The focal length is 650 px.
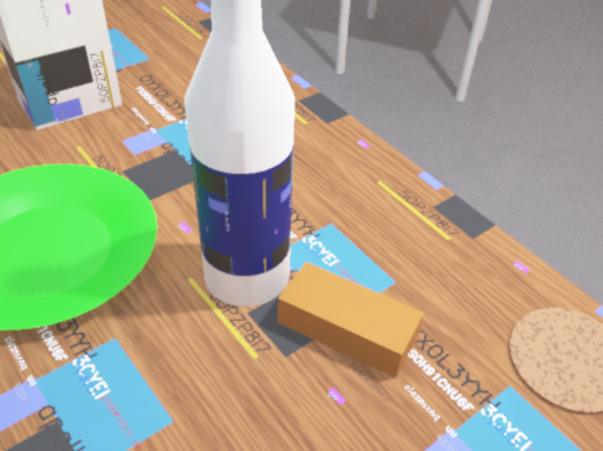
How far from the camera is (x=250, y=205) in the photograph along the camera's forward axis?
1.578ft

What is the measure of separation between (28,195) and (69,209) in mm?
42

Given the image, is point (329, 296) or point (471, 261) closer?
point (329, 296)

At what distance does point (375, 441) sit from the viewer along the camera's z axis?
47.9cm

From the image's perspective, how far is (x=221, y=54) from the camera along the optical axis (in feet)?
1.366

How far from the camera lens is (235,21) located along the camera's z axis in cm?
40.2

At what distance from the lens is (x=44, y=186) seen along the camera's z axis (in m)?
0.646

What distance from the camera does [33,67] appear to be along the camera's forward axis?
2.231ft

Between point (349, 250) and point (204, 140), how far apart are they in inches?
8.55

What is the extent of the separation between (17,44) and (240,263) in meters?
0.336

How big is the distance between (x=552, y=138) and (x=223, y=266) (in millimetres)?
1534

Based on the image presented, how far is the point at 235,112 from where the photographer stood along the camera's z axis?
42.8cm

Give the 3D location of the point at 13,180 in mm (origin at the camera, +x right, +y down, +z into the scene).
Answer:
(-276, -43, 642)

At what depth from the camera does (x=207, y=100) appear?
431 millimetres

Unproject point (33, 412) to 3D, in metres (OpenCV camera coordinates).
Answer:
(-0.197, 0.138, 0.490)
